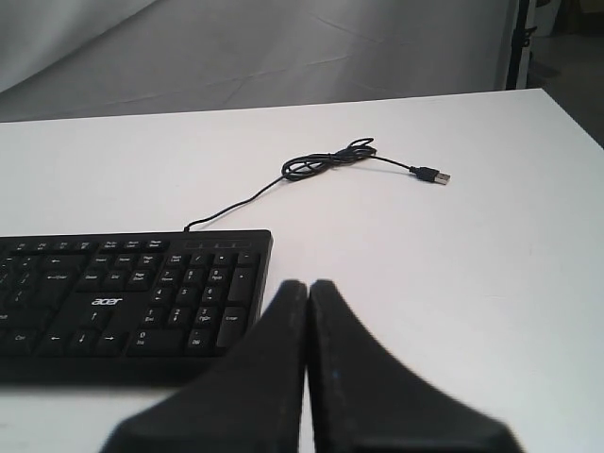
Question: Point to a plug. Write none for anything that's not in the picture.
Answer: <435, 176>

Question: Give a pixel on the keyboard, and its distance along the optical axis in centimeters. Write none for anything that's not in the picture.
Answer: <133, 293>, 35.1cm

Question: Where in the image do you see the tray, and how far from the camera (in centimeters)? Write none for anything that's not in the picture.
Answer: none

